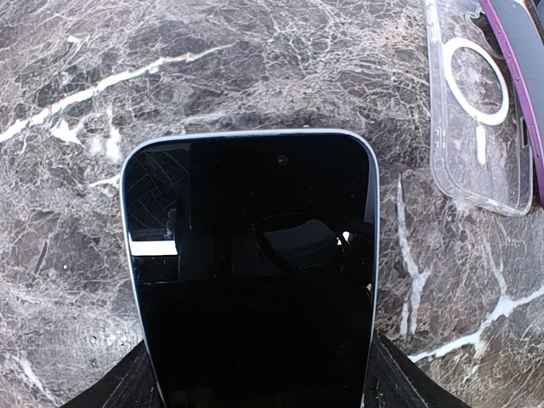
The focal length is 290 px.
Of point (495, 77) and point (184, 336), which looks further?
point (495, 77)

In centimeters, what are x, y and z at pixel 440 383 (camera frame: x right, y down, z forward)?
(9.0, 9.2, 11.1)

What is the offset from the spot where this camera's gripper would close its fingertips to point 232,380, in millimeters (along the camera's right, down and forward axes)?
(-12, 15, 3)

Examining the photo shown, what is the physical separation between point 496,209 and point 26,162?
9.34 inches

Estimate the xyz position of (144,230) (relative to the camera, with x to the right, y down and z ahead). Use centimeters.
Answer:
(-4.3, 0.9, 9.9)

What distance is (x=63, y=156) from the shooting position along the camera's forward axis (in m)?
0.109

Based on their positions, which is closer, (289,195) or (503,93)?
(289,195)

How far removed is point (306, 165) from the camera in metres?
0.102

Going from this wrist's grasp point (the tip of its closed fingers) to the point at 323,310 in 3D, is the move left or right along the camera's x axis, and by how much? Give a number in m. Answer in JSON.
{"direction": "right", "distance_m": 0.021}

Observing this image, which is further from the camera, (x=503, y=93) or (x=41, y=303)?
(x=503, y=93)

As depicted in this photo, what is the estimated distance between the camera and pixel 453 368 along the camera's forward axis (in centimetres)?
11.2

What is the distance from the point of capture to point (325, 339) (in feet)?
0.328

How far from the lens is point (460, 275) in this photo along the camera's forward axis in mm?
116

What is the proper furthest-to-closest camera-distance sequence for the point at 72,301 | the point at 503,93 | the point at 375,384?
the point at 503,93
the point at 72,301
the point at 375,384

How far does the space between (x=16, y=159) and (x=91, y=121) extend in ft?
0.157

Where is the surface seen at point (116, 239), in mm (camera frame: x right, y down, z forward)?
(-60, 14, 108)

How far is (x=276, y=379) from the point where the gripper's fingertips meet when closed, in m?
0.016

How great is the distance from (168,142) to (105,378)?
0.079 meters

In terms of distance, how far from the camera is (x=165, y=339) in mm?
96

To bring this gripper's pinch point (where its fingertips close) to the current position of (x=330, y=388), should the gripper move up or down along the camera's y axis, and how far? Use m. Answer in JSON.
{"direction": "down", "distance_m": 0.022}

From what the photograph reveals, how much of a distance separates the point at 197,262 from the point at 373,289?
0.218 ft

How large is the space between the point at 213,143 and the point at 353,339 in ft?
0.296

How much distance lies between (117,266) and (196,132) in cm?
6.4

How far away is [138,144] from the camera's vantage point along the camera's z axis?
0.112 m

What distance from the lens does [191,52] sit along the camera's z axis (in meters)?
0.118

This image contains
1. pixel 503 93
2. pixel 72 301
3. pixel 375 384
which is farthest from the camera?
pixel 503 93

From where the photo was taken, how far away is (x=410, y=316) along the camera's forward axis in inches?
4.45
